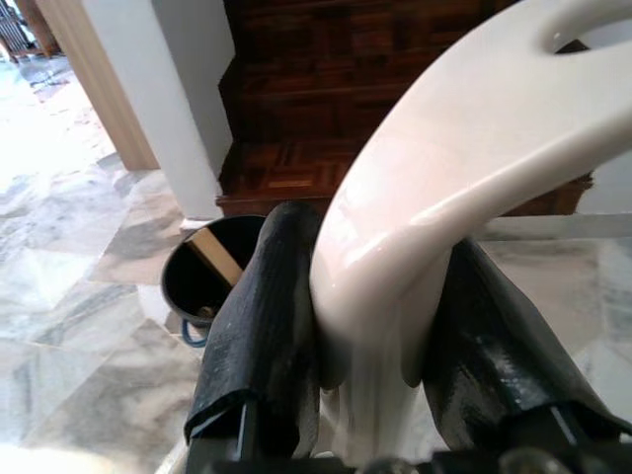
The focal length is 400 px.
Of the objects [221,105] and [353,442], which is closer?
[353,442]

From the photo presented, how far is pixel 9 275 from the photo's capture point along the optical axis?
1.232 meters

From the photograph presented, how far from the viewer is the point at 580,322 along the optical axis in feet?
2.796

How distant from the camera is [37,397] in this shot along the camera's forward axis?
3.007 feet

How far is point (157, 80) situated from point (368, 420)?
3.062 ft

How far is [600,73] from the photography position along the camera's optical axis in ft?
0.202

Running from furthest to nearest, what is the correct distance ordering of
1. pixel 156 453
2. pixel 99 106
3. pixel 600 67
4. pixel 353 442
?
pixel 99 106, pixel 156 453, pixel 353 442, pixel 600 67

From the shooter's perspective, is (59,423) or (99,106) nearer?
(59,423)

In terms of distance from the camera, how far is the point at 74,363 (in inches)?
38.02

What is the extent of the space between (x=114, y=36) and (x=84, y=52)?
1.969ft

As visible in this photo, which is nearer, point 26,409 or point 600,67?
point 600,67

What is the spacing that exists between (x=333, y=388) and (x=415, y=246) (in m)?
0.030

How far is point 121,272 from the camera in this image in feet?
3.851

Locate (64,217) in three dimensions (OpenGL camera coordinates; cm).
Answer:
(-89.6, 5.0, -141.3)

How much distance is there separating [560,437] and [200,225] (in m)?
1.125

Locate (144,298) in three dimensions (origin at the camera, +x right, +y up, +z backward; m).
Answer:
(-0.468, -0.182, -1.084)

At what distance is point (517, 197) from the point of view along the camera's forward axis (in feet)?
0.223

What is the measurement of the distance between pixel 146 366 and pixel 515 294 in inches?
39.93

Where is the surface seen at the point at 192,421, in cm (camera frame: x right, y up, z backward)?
(-2.2, -3.4, -7.0)

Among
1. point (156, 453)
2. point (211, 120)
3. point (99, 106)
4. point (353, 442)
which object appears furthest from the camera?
point (99, 106)

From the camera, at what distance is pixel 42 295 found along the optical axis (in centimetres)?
114.8

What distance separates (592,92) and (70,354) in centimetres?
118.1

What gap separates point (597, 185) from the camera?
2.948 ft
